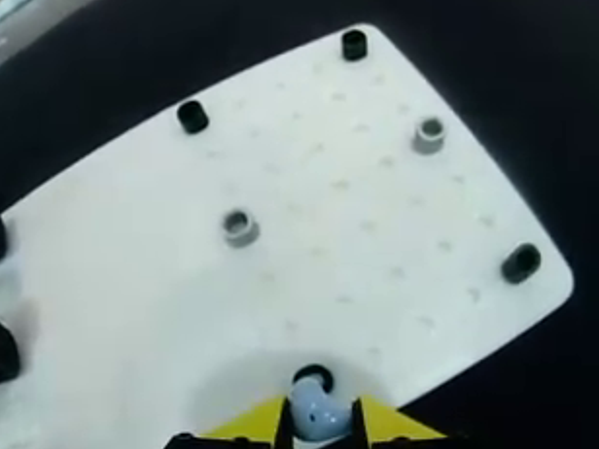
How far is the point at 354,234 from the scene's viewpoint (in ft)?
0.475

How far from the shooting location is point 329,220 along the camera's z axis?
0.148 meters

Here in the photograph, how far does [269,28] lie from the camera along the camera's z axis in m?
0.210

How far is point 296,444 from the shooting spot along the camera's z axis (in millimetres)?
121

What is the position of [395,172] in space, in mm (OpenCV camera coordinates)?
(36, -20, 153)

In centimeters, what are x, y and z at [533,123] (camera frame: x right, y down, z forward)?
(10.4, -4.8, 16.1)

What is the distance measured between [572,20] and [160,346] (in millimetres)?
282

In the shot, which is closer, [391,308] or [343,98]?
[391,308]

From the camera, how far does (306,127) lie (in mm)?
168

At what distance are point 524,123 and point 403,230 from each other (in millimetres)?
82

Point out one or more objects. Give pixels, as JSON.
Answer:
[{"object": "black socket", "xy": [312, 378]}]

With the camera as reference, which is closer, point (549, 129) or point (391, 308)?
point (391, 308)

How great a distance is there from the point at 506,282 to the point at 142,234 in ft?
0.456

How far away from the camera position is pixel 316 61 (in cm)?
18.5

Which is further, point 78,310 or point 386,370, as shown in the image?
point 78,310

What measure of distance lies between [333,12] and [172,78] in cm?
9.5

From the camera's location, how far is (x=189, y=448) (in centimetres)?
8.3

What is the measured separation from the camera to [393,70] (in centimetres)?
17.5
